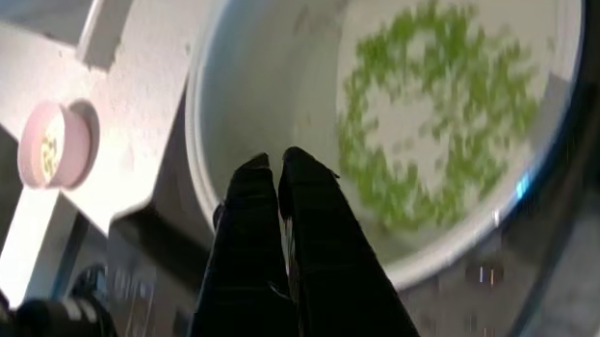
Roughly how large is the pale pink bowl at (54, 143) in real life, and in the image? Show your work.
Physical size ≈ 11.1 cm
Opposite edges: (48, 187), (61, 105)
Size in pixels = √((61 − 48)² + (187 − 105)²) = 83 px
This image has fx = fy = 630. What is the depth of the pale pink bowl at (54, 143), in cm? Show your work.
Distance = focal length × physical size / size in pixels = 630 × 11.1 / 83 = 84.3 cm
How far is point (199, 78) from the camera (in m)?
0.403
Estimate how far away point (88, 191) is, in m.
0.810
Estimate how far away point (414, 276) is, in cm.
26.9
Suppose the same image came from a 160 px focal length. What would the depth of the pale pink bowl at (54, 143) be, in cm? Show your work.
Distance = focal length × physical size / size in pixels = 160 × 11.1 / 83 = 21.4 cm
